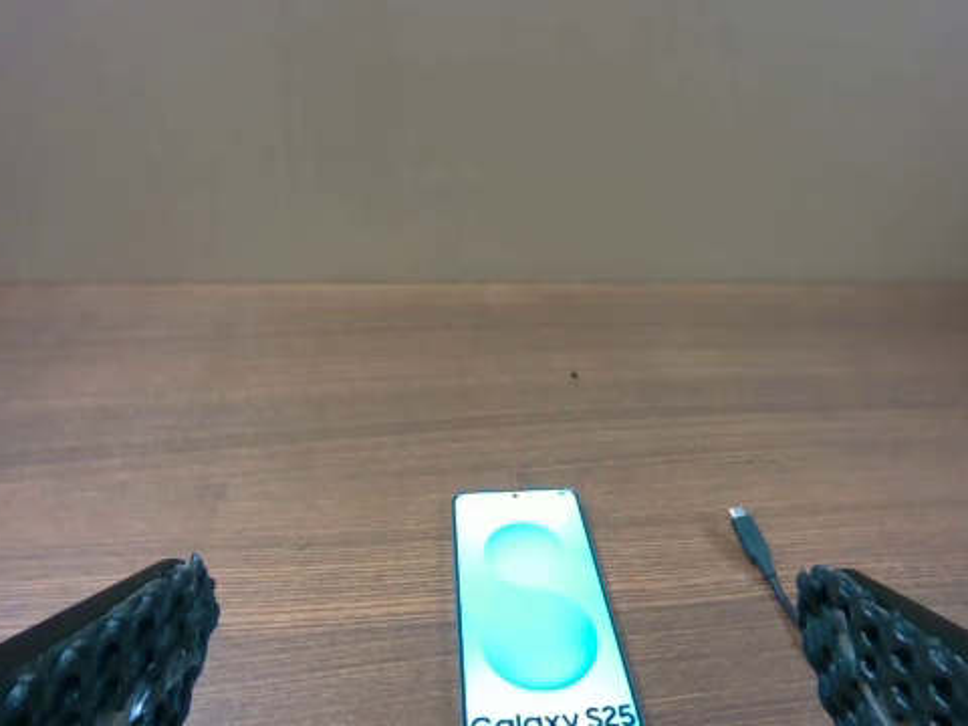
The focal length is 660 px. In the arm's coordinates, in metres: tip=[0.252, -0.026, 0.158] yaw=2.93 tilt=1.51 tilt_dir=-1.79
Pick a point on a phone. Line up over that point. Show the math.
Phone: pixel (545, 666)
Spot straight below the gripper: below the picture
Error right in the picture: about 0.022 m
Error up in the picture: about 0.105 m
Picture right, in the arm's axes = (cos(yaw), sin(yaw)) = (cos(2.93), sin(2.93)) = (-0.978, 0.210)
Picture up, in the arm's axes = (-sin(yaw), cos(yaw)) = (-0.210, -0.978)
Move = error right * picture right + error up * picture up = 0.022 * (-0.978, 0.210) + 0.105 * (-0.210, -0.978) = (-0.044, -0.098) m
Target = tip + move = (0.252, -0.026) + (-0.044, -0.098) = (0.208, -0.124) m
Distance to move = sqrt((-0.044)^2 + (-0.098)^2) = 0.107 m
Lined up to begin with (within 0.02 m)? 0.107 >= 0.02, so no
